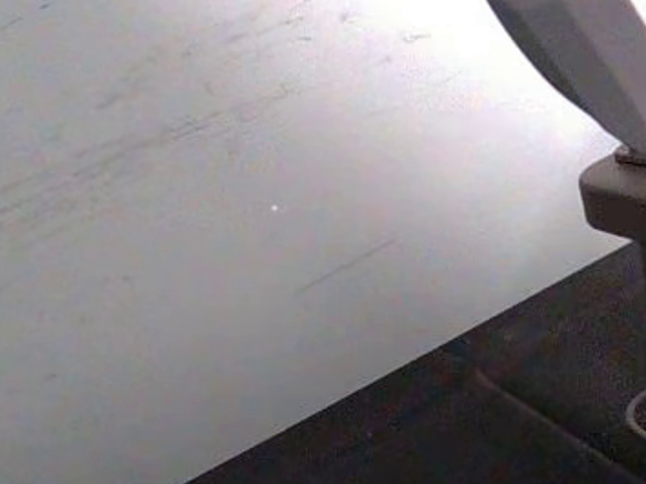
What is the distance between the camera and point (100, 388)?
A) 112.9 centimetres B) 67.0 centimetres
B

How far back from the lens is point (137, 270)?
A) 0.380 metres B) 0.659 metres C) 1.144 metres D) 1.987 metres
B

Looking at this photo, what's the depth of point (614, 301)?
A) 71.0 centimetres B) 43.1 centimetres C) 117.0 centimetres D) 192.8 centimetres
B

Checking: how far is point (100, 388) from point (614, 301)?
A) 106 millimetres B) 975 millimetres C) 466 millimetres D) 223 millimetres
C

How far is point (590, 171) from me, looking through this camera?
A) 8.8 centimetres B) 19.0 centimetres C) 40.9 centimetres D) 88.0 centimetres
B

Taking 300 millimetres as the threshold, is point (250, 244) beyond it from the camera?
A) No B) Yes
B

